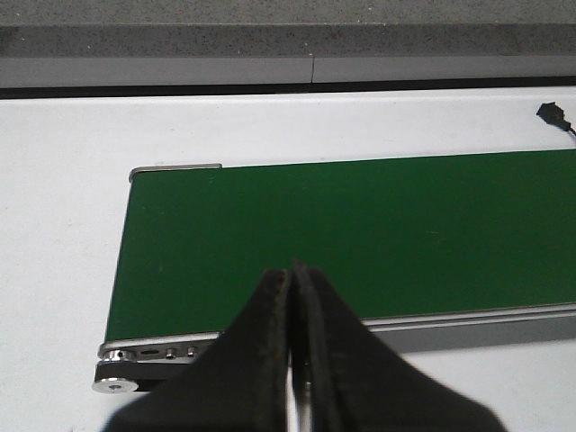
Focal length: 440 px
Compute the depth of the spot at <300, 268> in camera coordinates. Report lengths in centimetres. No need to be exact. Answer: Estimated at 12 centimetres.
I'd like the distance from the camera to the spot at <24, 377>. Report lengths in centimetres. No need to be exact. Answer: Somewhere near 34 centimetres.
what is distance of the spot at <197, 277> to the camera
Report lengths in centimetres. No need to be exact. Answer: It's roughly 32 centimetres from the lens.
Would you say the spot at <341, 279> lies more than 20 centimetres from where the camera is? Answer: yes
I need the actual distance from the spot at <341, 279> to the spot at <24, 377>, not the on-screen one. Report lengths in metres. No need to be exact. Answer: Around 0.25 metres.
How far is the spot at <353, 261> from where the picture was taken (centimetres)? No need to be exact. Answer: Around 34 centimetres.
